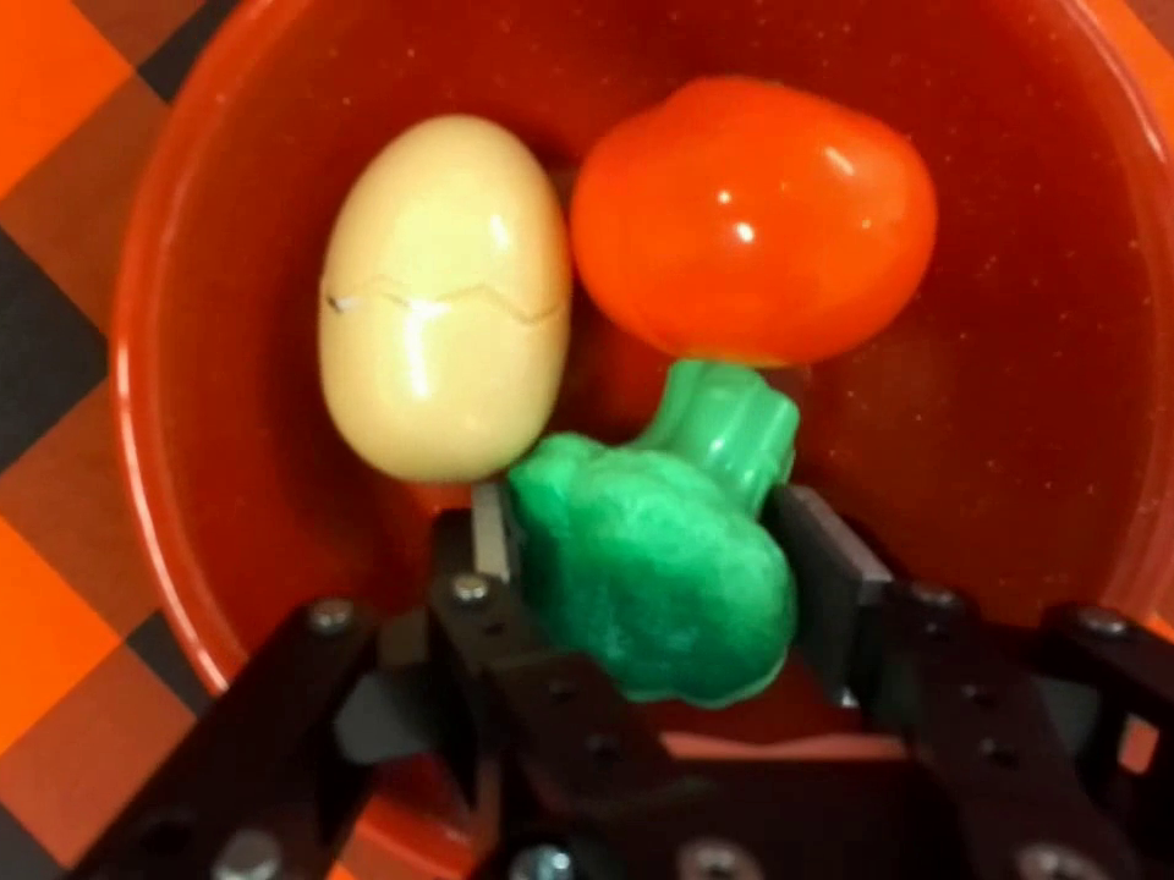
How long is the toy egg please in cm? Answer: 6.3
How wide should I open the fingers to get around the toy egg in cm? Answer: 4.3
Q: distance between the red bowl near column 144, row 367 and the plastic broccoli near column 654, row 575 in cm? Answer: 8.9
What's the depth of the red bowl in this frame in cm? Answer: 14.6
